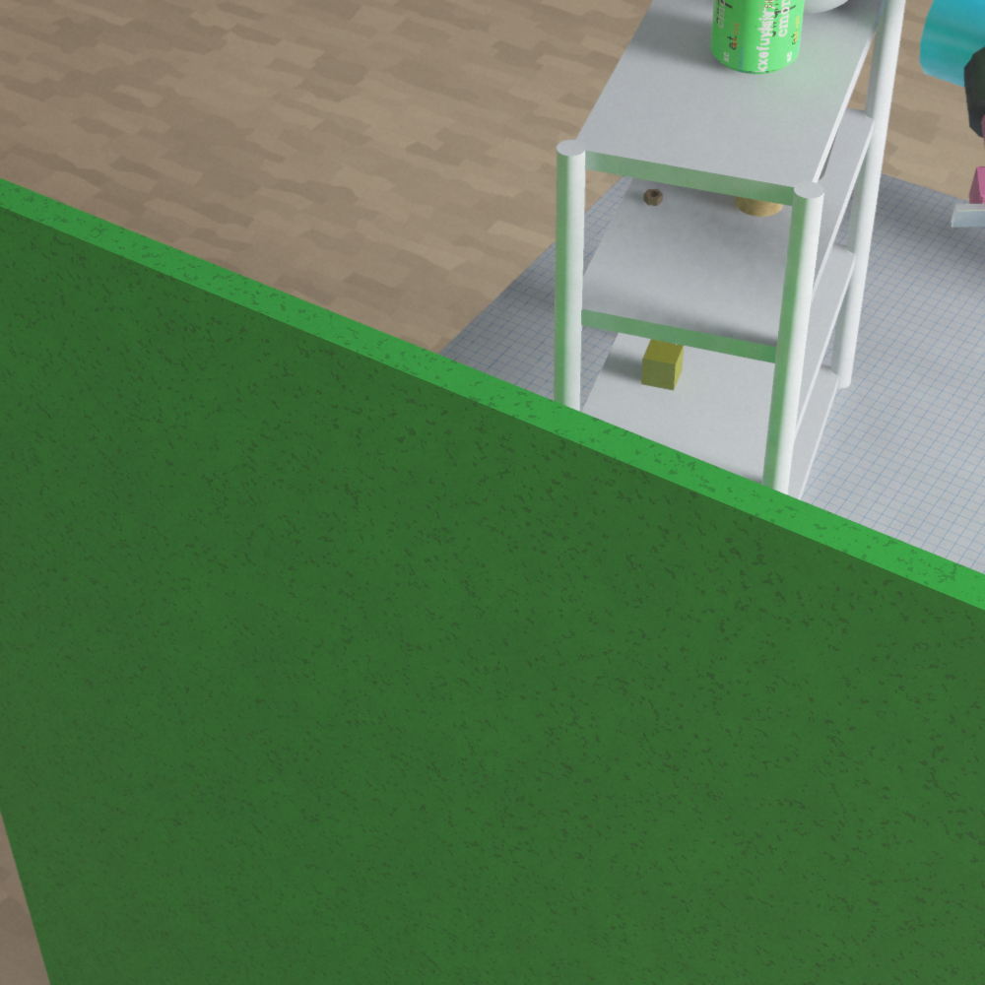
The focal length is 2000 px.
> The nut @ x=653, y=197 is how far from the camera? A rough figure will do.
Around 5 feet
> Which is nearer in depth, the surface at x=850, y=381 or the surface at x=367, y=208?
The surface at x=850, y=381
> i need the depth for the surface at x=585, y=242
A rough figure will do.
Around 7 feet
